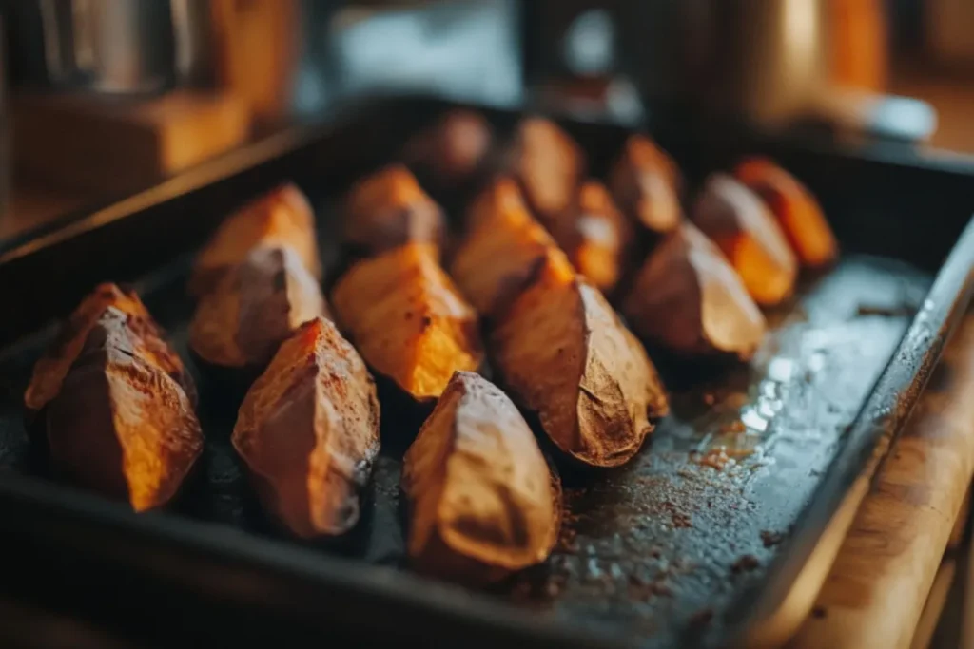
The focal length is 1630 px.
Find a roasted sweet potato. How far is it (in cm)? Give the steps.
Location: (311, 431)
Edge pixels: (307, 536), (315, 318)
Apparent span = √((315 - 307)² + (536 - 318)²) = 218 px
Actual span ≈ 7.5 cm
Distance from the camera = focal length · actual span / apparent span = 1630 · 7.5 / 218 = 56.1 cm
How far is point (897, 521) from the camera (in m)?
0.56
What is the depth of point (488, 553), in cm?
51.9
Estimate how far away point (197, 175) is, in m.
0.76
